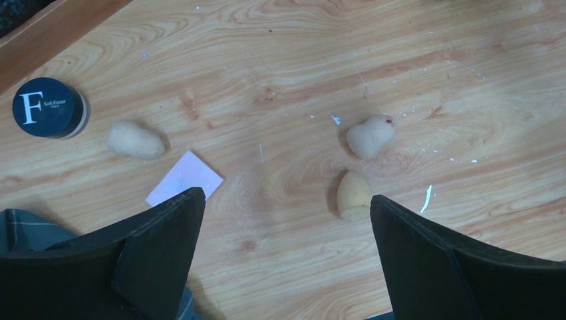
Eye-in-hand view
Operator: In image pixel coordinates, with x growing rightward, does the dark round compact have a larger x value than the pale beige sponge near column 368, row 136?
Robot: No
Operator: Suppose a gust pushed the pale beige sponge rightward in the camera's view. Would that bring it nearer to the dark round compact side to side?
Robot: No
